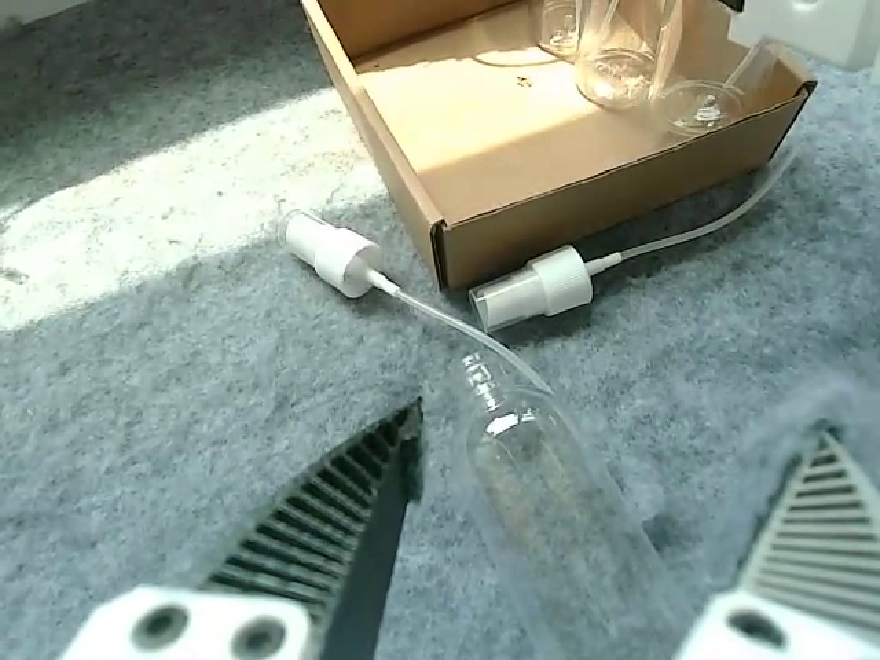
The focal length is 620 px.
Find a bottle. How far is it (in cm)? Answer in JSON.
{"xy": [582, 571], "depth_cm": 19.4}
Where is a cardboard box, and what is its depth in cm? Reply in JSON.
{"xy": [502, 168], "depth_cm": 27.3}
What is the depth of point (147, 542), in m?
0.209
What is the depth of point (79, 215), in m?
0.282
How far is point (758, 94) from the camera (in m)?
0.247
